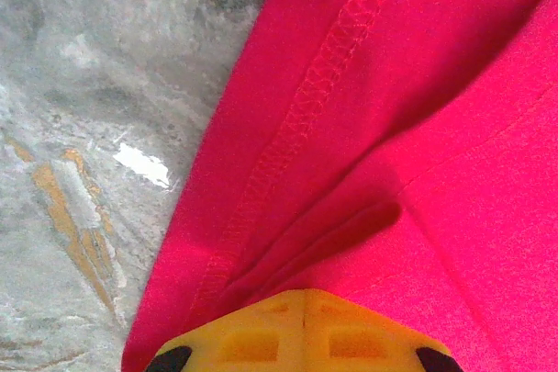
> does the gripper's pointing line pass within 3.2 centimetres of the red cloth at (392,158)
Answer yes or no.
No.
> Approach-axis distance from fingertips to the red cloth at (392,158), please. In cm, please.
0.7 centimetres along the approach axis.
